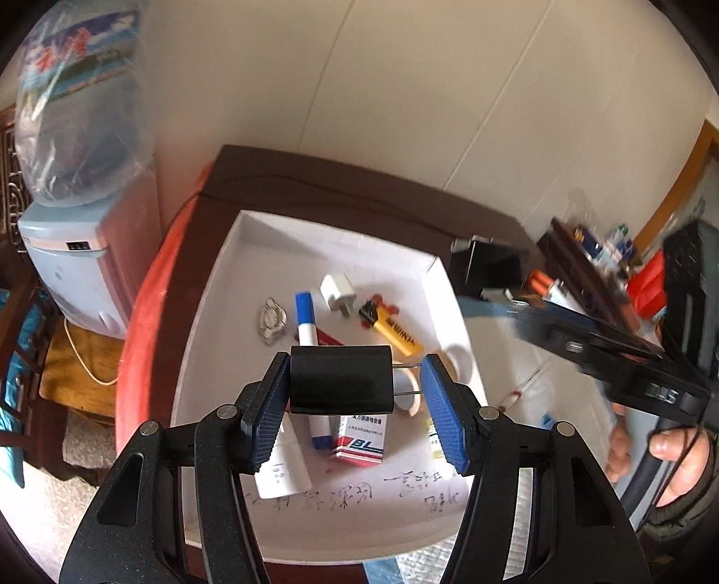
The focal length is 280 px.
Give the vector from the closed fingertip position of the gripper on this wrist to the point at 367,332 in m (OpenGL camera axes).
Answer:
(0.012, -0.004, -0.148)

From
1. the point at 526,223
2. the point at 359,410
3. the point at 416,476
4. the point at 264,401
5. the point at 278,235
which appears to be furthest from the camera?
the point at 526,223

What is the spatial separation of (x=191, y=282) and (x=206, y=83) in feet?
1.396

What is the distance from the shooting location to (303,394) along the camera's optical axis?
0.101 m

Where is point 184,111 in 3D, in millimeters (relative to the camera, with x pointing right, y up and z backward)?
(-344, 367, -386)

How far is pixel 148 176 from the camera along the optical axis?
1.335 ft

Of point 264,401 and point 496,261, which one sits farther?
point 496,261

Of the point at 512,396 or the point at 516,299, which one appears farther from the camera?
the point at 516,299

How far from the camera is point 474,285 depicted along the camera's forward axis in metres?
0.378

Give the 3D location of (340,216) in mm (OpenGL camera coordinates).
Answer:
(-22, 113, -396)

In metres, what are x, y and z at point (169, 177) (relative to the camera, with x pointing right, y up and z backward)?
(-0.427, 0.266, -0.487)

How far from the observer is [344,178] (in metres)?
0.483

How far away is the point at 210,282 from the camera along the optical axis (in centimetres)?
20.3

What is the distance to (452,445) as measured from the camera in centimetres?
7.1

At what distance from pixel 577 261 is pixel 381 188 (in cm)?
76.6

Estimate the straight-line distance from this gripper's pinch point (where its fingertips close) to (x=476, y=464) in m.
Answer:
0.079

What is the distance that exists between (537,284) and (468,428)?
1.758ft

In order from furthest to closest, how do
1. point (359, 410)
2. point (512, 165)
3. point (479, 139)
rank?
point (512, 165), point (479, 139), point (359, 410)

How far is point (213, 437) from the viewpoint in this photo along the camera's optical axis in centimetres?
6.0

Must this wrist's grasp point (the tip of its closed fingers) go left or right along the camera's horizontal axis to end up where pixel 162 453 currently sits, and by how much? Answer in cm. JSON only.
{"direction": "left", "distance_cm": 5.3}

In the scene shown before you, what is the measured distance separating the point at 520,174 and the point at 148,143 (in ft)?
3.005

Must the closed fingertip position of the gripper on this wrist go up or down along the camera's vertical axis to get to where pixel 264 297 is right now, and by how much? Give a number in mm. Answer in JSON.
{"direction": "up", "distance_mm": 32}

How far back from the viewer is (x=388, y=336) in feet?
0.901

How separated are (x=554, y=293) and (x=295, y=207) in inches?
19.91

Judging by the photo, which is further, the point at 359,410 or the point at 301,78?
the point at 301,78

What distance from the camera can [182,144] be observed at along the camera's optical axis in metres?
0.440

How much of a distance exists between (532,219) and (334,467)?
0.978 meters
